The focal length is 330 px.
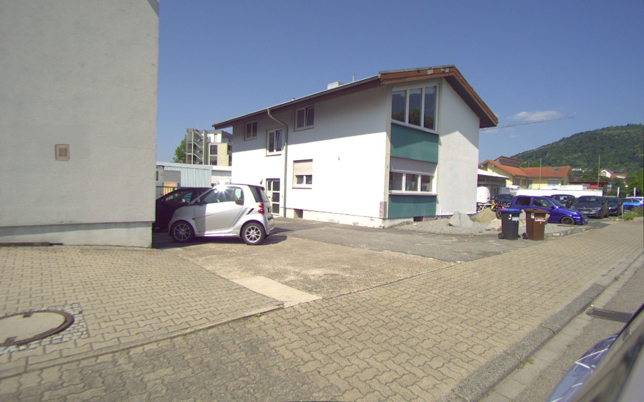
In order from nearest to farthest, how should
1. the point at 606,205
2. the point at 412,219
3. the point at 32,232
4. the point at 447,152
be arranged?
the point at 32,232 → the point at 412,219 → the point at 447,152 → the point at 606,205

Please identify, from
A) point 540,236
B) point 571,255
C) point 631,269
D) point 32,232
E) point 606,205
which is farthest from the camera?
point 606,205

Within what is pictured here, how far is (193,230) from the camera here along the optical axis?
8.67m

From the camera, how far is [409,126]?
13.7m

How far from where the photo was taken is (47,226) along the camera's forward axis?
6246 mm

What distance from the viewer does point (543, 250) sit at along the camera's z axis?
26.7 feet

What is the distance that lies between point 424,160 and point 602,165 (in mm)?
41284

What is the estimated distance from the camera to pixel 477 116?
17.6 metres

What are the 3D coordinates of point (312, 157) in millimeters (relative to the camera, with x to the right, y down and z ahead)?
(-265, -1834, 16211)

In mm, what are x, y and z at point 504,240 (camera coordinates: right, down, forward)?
(5422, 1222, 9681)

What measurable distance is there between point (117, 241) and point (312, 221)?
9154mm

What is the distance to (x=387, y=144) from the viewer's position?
1281 centimetres

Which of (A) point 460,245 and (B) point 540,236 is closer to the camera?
(A) point 460,245

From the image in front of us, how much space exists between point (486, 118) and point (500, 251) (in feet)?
41.5

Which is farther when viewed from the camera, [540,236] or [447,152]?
[447,152]

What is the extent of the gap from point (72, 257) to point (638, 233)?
62.5 ft

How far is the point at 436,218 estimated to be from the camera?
15.1 meters

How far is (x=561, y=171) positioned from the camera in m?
67.2

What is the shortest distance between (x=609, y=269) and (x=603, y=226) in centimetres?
1128

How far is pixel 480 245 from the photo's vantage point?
8.50 metres

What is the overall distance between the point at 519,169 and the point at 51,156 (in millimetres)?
79295

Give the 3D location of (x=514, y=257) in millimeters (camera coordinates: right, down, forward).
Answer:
(4240, 1251, 7164)

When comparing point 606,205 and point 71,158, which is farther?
point 606,205
